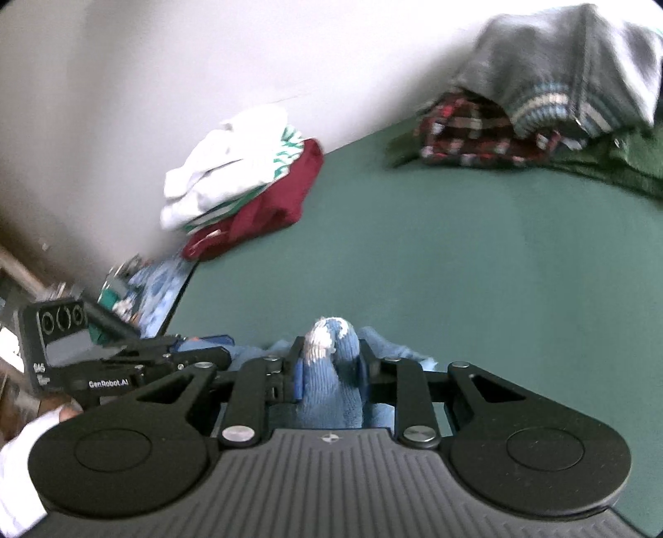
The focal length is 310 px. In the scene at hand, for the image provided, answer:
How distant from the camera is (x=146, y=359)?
18.7 cm

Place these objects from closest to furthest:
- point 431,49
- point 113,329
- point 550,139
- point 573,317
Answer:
point 573,317 → point 550,139 → point 431,49 → point 113,329

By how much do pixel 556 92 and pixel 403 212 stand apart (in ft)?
0.656

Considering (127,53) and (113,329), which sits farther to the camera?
(113,329)

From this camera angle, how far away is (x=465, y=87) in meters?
0.264

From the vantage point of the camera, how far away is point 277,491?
0.130ft

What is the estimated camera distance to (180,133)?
54.1 cm

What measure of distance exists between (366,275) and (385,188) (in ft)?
0.396

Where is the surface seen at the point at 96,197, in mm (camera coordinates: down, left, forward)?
(-221, 738, 746)

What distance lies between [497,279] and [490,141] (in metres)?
0.154

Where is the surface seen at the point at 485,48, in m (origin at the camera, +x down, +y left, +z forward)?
(-0.233, -0.169, 0.230)

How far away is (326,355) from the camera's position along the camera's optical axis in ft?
0.428

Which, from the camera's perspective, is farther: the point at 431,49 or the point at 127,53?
the point at 127,53

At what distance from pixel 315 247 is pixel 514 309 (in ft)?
0.768

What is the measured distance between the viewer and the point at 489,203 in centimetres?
23.7

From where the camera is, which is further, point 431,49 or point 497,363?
point 431,49

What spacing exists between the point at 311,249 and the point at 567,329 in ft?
0.915

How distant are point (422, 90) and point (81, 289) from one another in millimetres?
750

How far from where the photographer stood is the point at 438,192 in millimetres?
285

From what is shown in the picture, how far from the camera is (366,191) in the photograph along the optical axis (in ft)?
1.185

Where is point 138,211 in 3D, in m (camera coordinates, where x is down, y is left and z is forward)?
(-0.163, 0.565, 0.771)

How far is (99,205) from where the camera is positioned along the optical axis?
2.547 feet

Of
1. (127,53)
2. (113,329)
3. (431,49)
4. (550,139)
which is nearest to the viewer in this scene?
(550,139)
